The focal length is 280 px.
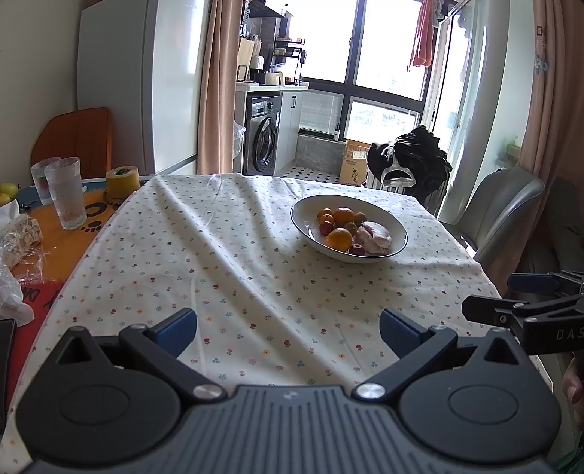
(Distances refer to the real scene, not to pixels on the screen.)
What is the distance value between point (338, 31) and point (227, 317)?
3.120 meters

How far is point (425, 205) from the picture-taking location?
141.7 cm

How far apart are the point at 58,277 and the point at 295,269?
37.1cm

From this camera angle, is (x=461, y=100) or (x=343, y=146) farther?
(x=343, y=146)

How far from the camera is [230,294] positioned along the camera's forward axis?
1.140 feet

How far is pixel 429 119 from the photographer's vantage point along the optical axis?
2.391 metres

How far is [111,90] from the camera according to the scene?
884 millimetres

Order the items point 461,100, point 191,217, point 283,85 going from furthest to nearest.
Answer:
point 283,85, point 461,100, point 191,217

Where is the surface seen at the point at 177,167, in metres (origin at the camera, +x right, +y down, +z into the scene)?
(-0.528, -0.324, 1.183)

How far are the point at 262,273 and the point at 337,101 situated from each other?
2.861 meters

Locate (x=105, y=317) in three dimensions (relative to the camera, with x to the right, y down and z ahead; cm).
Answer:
(-23.2, 9.8, 27.8)

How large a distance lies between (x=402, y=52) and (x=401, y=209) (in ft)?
8.302

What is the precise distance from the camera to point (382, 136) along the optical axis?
2.789 m

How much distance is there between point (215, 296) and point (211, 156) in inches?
46.60

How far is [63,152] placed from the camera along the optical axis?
87.0cm

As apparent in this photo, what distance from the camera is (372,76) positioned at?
97.39 inches

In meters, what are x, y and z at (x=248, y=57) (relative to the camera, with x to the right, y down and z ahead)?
(-0.293, -1.237, 1.610)

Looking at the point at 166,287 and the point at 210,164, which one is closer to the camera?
the point at 166,287

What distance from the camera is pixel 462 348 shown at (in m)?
0.077

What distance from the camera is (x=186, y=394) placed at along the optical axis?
5.7 centimetres

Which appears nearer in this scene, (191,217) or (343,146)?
(191,217)

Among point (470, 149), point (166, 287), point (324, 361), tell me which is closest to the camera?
point (324, 361)

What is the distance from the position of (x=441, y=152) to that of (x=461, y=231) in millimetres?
431
